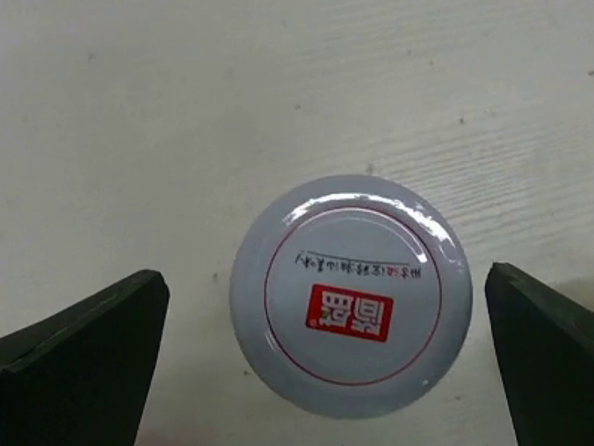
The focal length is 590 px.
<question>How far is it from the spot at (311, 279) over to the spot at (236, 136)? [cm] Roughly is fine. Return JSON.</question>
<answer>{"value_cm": 12}</answer>
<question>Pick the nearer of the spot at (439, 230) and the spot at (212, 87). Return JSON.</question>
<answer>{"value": "spot at (439, 230)"}</answer>
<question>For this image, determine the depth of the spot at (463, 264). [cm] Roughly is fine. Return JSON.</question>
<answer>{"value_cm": 14}</answer>
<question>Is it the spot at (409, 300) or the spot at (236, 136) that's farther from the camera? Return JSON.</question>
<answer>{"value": "spot at (236, 136)"}</answer>
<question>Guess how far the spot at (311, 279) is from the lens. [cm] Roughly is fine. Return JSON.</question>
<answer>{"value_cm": 15}</answer>
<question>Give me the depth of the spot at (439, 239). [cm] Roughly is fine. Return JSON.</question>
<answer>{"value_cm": 14}</answer>
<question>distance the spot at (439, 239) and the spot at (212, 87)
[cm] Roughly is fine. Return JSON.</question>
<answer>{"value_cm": 14}</answer>
